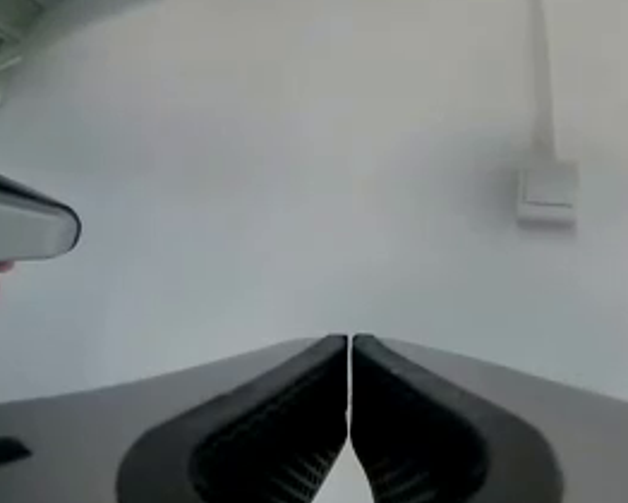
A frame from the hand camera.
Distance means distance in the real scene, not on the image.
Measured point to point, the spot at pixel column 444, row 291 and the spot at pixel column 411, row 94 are fourteen inches apart.
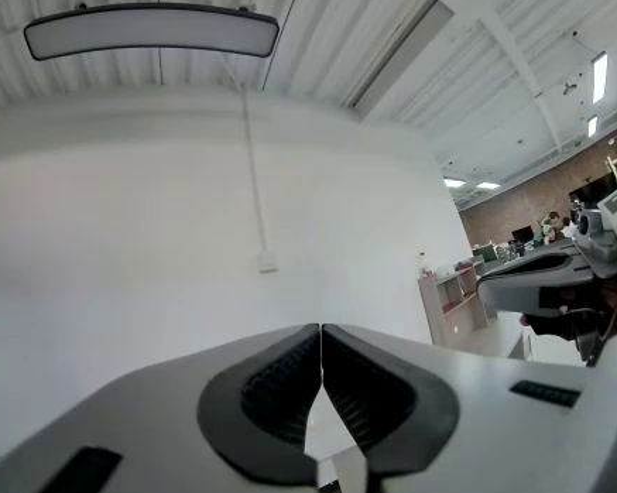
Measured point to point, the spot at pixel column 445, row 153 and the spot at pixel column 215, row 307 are one hundred forty inches apart.
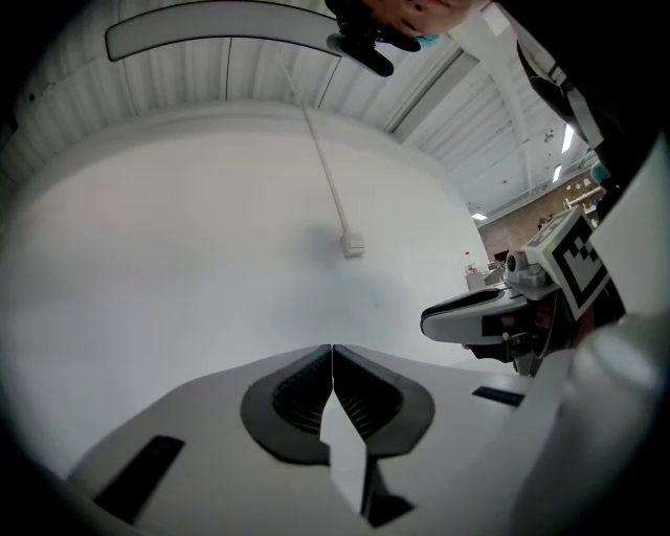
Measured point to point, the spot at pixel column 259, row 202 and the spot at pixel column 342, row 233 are fourteen inches apart.
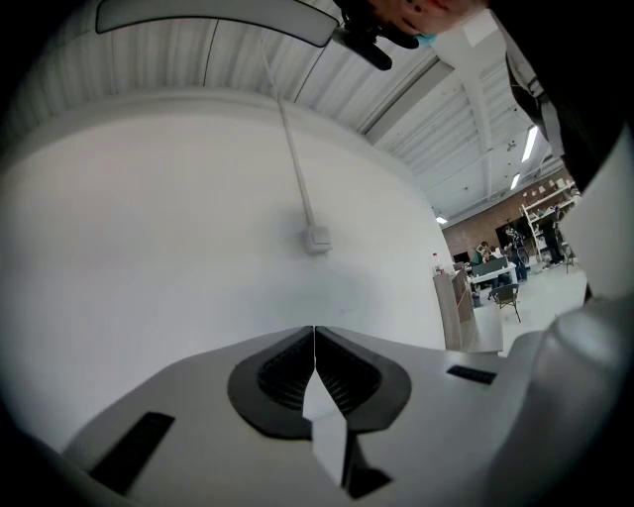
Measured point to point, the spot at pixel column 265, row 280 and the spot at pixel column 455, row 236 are two hundred seventy-eight inches apart.
